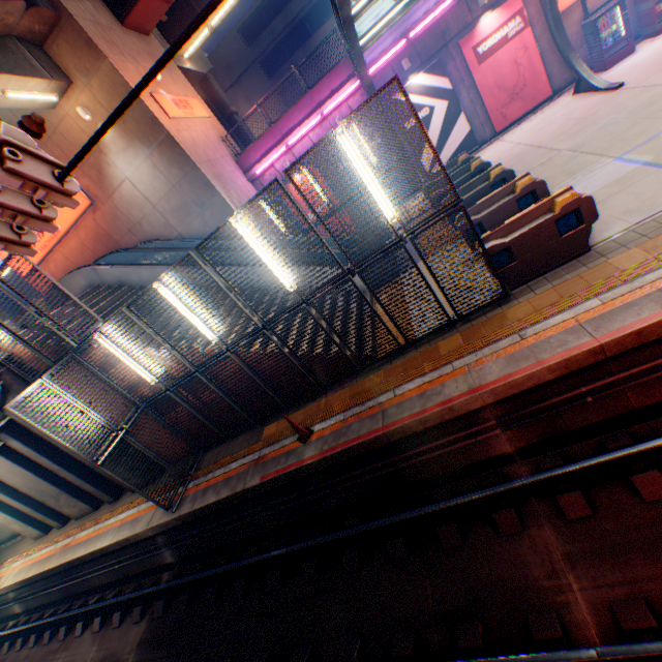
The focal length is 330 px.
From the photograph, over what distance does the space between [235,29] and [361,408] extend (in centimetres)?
3914

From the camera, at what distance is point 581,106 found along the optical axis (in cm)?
1291

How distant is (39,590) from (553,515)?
59.6ft

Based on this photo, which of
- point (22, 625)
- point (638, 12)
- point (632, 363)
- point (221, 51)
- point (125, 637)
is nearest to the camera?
point (632, 363)

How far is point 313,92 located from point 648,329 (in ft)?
55.8

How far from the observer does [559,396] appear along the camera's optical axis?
18.7 feet

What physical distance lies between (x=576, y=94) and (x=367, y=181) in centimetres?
1466

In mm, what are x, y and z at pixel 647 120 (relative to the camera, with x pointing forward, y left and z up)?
(9195, -8779, 5848)

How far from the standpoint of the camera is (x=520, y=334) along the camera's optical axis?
6.37m

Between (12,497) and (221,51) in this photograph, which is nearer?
(12,497)

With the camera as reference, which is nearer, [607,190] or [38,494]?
[607,190]

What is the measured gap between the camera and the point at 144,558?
1036 centimetres

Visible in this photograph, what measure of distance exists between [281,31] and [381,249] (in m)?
35.8

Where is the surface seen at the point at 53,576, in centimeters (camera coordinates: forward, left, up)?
(1237, 1038, -918)

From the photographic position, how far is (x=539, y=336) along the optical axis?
6078 mm

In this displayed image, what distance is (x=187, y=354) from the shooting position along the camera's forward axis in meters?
8.84

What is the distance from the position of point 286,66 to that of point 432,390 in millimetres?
37520

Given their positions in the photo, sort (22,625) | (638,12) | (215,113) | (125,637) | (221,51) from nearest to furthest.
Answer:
1. (125,637)
2. (22,625)
3. (638,12)
4. (215,113)
5. (221,51)

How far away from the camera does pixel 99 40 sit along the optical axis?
1267cm

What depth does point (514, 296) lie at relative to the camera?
7.28 meters

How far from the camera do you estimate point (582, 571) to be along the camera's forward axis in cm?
439

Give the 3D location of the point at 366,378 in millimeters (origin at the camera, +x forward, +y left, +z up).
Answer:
(8430, -909, -1199)

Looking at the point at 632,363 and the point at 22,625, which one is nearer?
the point at 632,363
